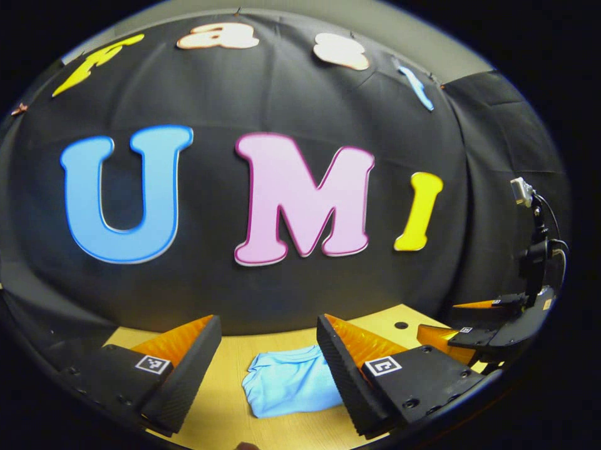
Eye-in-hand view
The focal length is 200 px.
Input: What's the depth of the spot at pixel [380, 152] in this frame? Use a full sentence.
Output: The spot at pixel [380, 152] lies at roughly 50.9 cm from the camera.
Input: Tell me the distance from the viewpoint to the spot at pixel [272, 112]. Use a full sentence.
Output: The z-distance from the camera to the spot at pixel [272, 112] is 39.0 cm.
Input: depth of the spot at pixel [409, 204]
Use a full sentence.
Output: Looking through the camera, the spot at pixel [409, 204] is about 56.8 cm away.
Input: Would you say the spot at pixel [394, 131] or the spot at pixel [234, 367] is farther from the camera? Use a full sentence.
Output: Of the spot at pixel [394, 131] and the spot at pixel [234, 367], the one sitting further away is the spot at pixel [394, 131].
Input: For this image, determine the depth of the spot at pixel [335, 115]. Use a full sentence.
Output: From where the picture was taken, the spot at pixel [335, 115] is about 45.1 cm away.
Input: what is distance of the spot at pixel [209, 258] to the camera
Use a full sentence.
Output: The spot at pixel [209, 258] sits 37.5 cm from the camera.
